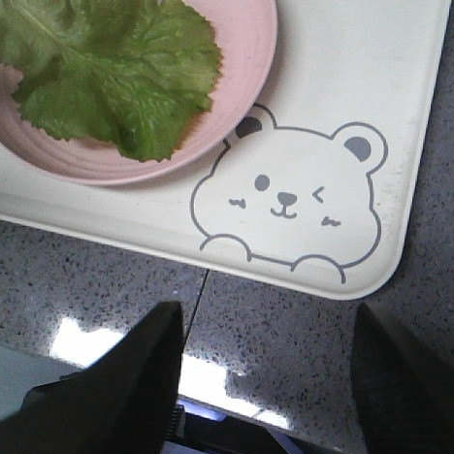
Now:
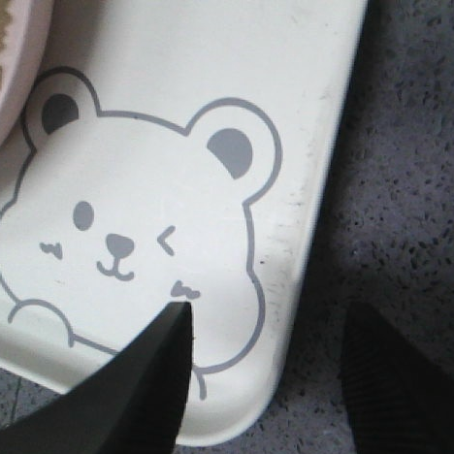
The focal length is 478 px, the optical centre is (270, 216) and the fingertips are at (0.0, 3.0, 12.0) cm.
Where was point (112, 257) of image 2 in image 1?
[281, 205]
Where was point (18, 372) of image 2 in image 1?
[208, 266]
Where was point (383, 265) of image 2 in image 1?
[444, 204]
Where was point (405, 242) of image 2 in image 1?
out of view
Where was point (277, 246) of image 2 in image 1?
[388, 195]
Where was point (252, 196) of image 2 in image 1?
[371, 170]
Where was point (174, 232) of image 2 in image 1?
[323, 190]
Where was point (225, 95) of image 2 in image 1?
[354, 120]
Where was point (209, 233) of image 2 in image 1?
[345, 189]
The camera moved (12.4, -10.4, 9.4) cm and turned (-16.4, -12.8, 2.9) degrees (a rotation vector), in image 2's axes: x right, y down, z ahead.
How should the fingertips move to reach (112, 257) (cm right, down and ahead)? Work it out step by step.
Same point in image 1: (281, 205)
Lens distortion: small
With the camera's turn undone = (281, 205) rotated by (16.4, 12.8, -2.9) degrees = (390, 57)
Shift in x = 390 - 112 = 278 px
Pixels from centre = 390 - 270 = 120 px
Depth = (focal length * move right - pixels from centre * move ahead) / shift = (478 * 12.4 - 120 * 9.4) / 278 = (5927.2 - 1128) / 278 = 4799.2 / 278 = 17.3 cm
Right of the camera = (x - centre x) * depth / focal length = (112 - 270) * 17.3 / 478 = -5.7 cm
Down from the camera = (y - centre y) * depth / focal length = (257 - 216) * 17.3 / 478 = 1.5 cm
Offset = (right, down, depth) - fingertips = (-5.7, 1.5, 17.3) - (0.0, 3.0, 12.0) = (-5.7, -1.5, 5.3) cm
If I closed now, would that point be between the fingertips? no
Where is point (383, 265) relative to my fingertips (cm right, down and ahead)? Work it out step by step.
Same point in image 1: (444, 204)
Lens distortion: small
With the camera's turn undone = (444, 204) rotated by (16.4, 12.8, -2.9) degrees = (589, 37)
Shift in y = 37 - 265 = -228 px
Pixels from centre = 37 - 216 = -179 px
Depth = (focal length * move down - pixels from centre * move ahead) / shift = (478 * (-10.4) - (-179) * 9.4) / (-228) = (-4971.2 - (-1682.6)) / (-228) = -3288.6 / (-228) = 14.4 cm
Right of the camera = (x - centre x) * depth / focal length = (383 - 270) * 14.4 / 478 = 3.4 cm
Down from the camera = (y - centre y) * depth / focal length = (265 - 216) * 14.4 / 478 = 1.5 cm
Offset = (right, down, depth) - fingertips = (3.4, 1.5, 14.4) - (0.0, 3.0, 12.0) = (3.4, -1.5, 2.4) cm
If I closed now, would that point be between the fingertips? no
